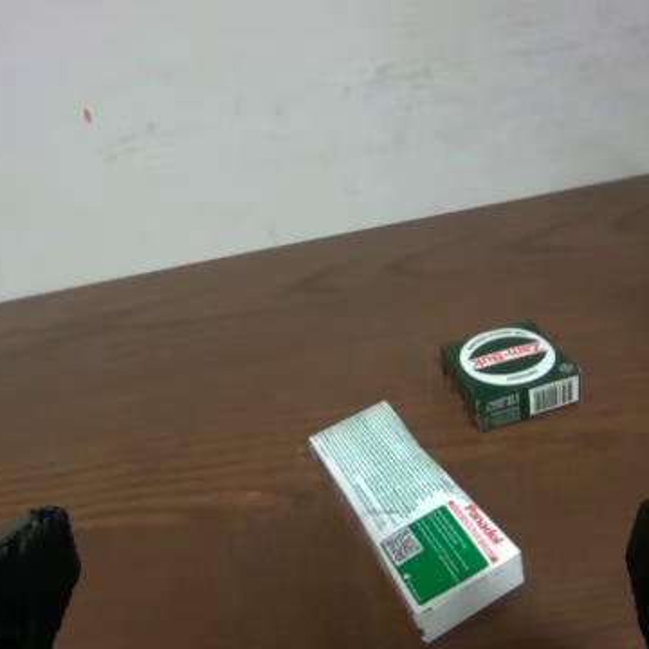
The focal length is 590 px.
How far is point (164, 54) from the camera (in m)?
0.519
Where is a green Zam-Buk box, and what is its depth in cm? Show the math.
Location: (516, 377)
Opposite edges: (459, 389), (566, 357)
Size in the image = sqrt((566 - 459)**2 + (389 - 357)**2) = 112 px
True size ~ 6.5 cm
Depth = focal length * true size / size in the image = 590 * 6.5 / 112 = 34.2 cm
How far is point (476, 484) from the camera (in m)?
0.307
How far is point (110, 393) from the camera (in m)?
0.448
